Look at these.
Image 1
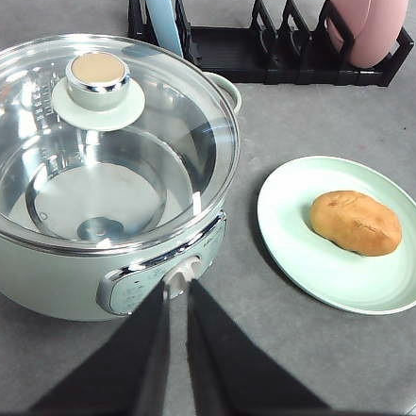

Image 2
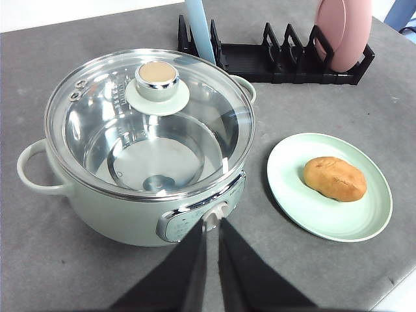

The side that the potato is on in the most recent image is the right.
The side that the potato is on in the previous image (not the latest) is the right.
